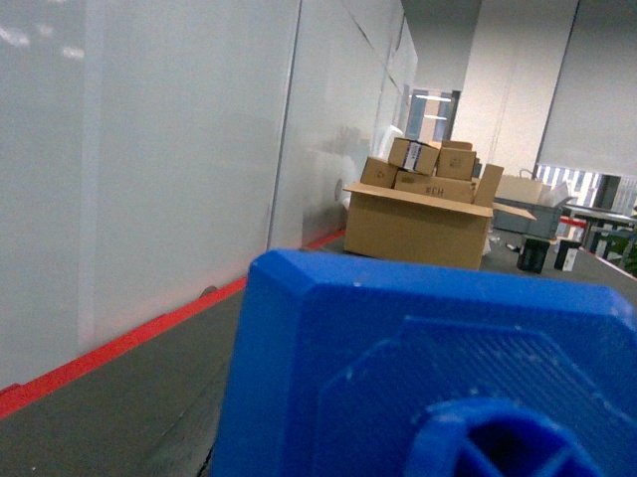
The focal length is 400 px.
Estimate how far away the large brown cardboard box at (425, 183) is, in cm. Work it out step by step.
True size ≈ 27.1 cm
Edges: (396, 178), (473, 193)
Size in pixels = √((473 − 396)² + (193 − 178)²) = 78 px
Depth = focal length × true size / size in pixels = 400 × 27.1 / 78 = 139.0 cm
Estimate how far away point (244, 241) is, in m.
1.078
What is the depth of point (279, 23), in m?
1.020
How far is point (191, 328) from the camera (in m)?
0.745
